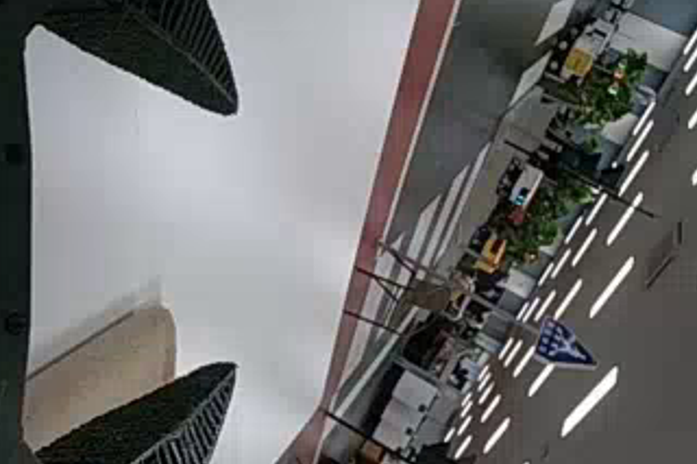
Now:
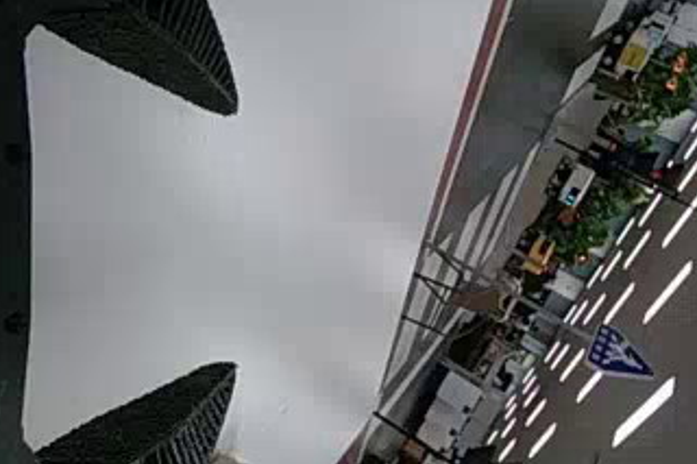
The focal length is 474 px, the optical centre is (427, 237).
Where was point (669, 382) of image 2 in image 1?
[613, 372]
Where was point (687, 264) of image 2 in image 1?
[628, 260]
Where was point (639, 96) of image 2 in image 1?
[583, 100]
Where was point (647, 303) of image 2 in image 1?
[593, 298]
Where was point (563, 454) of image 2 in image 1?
[515, 446]
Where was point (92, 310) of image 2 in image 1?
[60, 276]
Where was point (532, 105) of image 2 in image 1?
[481, 107]
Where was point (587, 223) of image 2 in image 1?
[536, 222]
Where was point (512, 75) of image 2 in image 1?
[461, 78]
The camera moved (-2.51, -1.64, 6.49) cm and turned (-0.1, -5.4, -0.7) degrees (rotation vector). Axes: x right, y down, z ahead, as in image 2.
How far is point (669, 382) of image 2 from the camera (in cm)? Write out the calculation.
Same point in image 1: (613, 372)
Lens distortion: small
With the camera's turn undone = (613, 372) rotated by (0.1, 5.4, 0.7) degrees = (665, 380)
Shift in x = 665 - 669 = -4 px, too small to triangulate
Depth ≈ 505.2 cm
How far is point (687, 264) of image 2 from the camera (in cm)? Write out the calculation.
Same point in image 1: (628, 260)
Lens distortion: small
With the camera's turn undone = (628, 260) rotated by (0.1, 5.4, 0.7) degrees = (683, 263)
Shift in x = 683 - 687 = -4 px, too small to triangulate
Depth ≈ 652.7 cm
